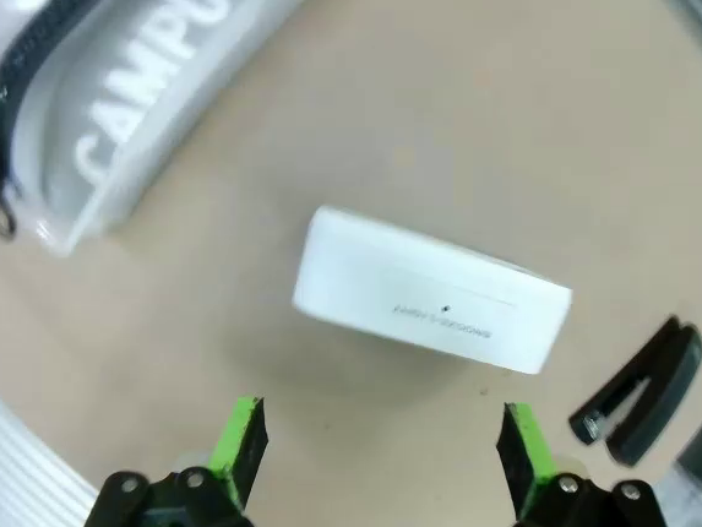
Need depth of the spot at pixel (x=262, y=117) from the camera. Use a full sentence.
As far as I can tell, the spot at pixel (x=262, y=117) is 10.0 inches from the camera.

Guess how far the spot at pixel (x=423, y=140) is from the lens. Use a full sentence.
Looking through the camera, the spot at pixel (x=423, y=140) is about 9.9 inches away.

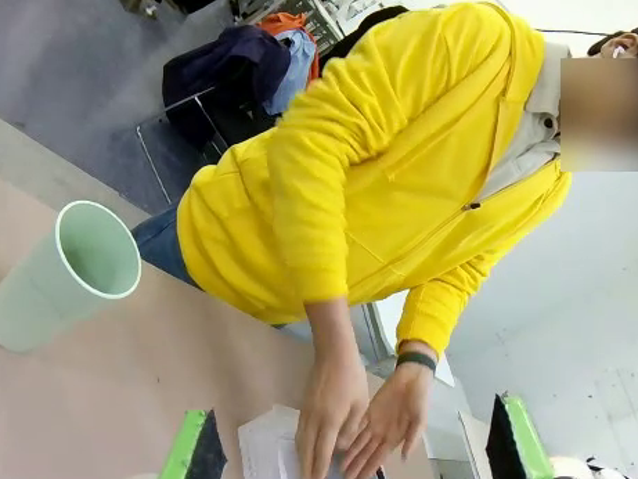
Need depth of the basket at pixel (x=255, y=476) from the camera. Use a full sentence.
As far as I can tell, the basket at pixel (x=255, y=476) is 23.6 inches from the camera.

Guess how far the spot at pixel (x=447, y=190) is from the lens. Use a full sentence.
Looking through the camera, the spot at pixel (x=447, y=190) is about 28.7 inches away.

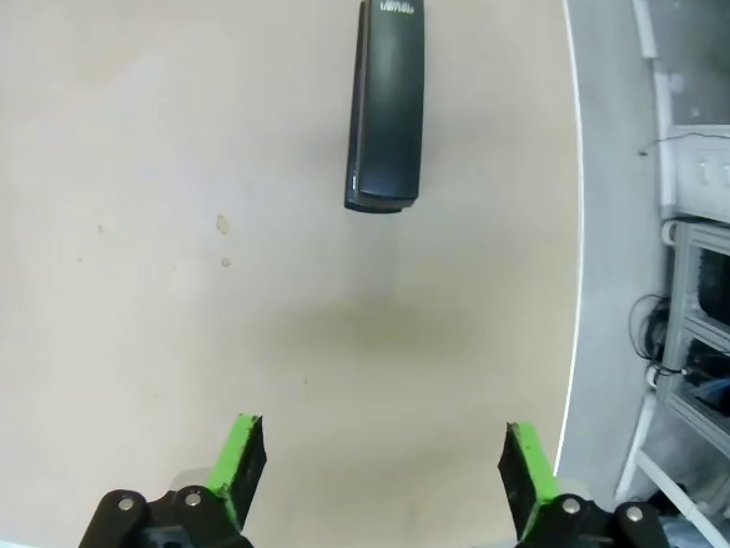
Need depth of the spot at pixel (x=114, y=381) from the camera. Use a full sentence.
As far as I can tell, the spot at pixel (x=114, y=381) is 10.8 inches from the camera.

Guess how far the spot at pixel (x=167, y=201) is from the lens. Use a full sentence.
Looking through the camera, the spot at pixel (x=167, y=201) is about 9.9 inches away.

